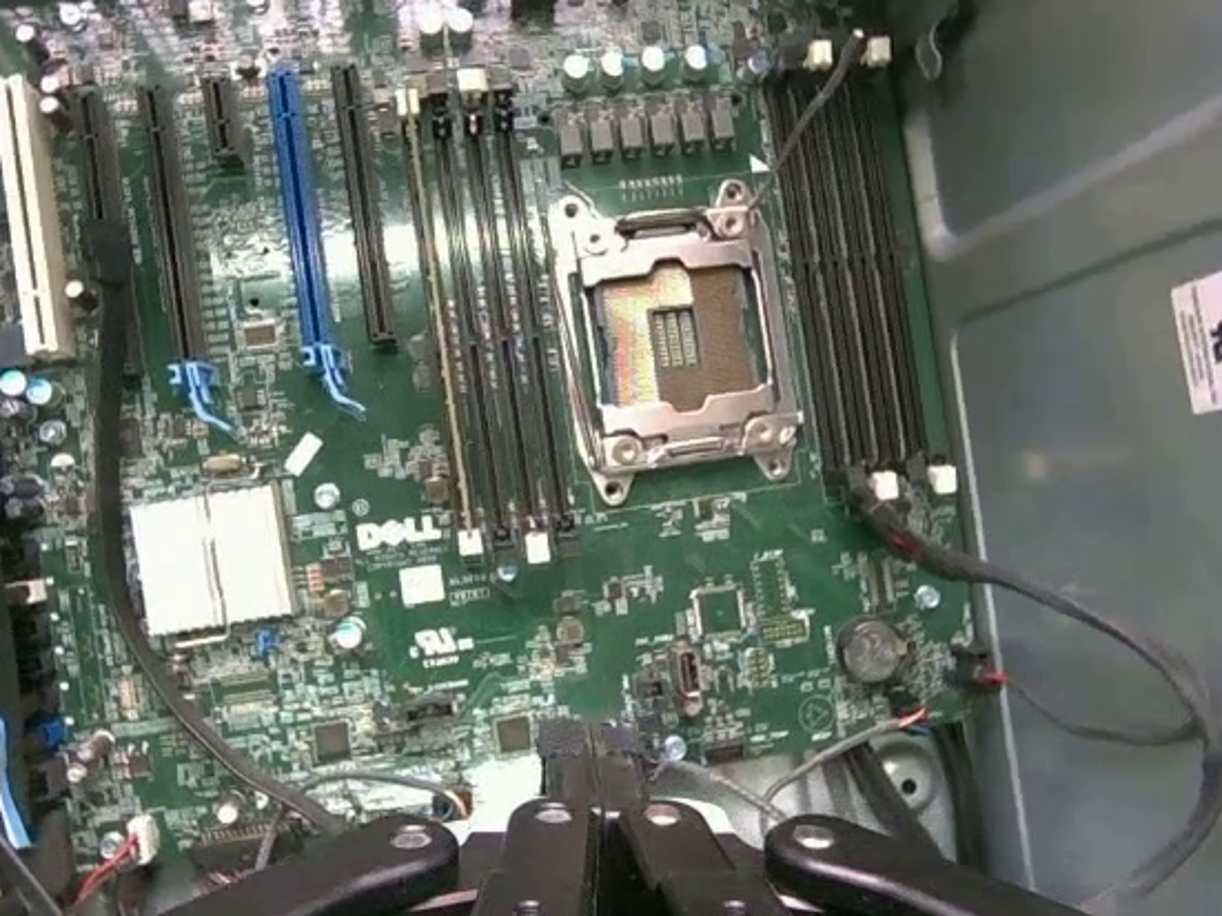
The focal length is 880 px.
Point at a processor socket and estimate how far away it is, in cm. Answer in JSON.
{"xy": [677, 369], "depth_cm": 29.4}
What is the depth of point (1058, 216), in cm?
24.2
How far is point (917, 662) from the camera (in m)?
0.303
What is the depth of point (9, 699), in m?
0.246
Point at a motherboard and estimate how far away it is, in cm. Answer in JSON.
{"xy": [506, 406], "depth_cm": 28.7}
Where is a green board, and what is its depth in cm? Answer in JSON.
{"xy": [728, 562], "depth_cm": 29.7}
